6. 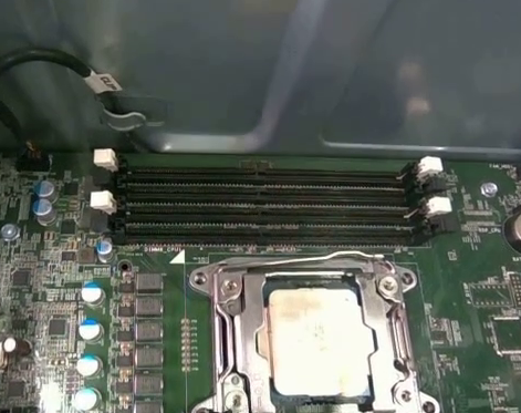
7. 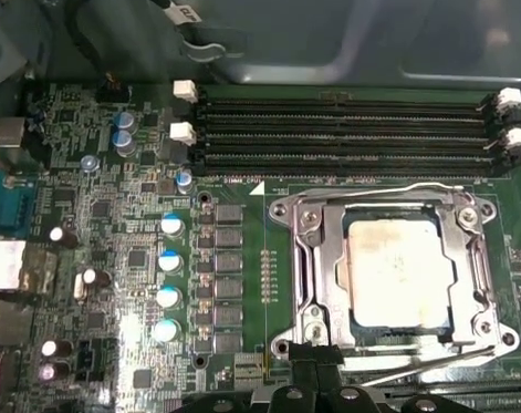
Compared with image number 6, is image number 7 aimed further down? Yes
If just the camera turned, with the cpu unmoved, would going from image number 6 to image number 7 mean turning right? No
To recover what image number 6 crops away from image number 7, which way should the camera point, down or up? Down
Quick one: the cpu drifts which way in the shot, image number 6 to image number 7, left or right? Right
